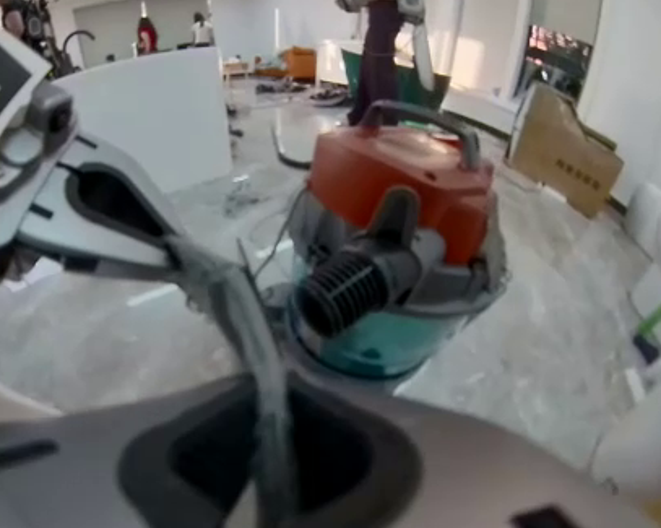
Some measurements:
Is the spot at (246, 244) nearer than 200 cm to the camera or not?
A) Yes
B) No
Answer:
A
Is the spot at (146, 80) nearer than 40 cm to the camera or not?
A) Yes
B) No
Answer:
B
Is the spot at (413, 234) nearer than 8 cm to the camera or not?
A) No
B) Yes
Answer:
A
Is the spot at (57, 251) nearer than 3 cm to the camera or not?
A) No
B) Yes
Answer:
A
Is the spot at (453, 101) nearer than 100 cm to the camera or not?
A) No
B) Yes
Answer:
A
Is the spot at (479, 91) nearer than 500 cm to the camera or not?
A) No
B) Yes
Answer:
B
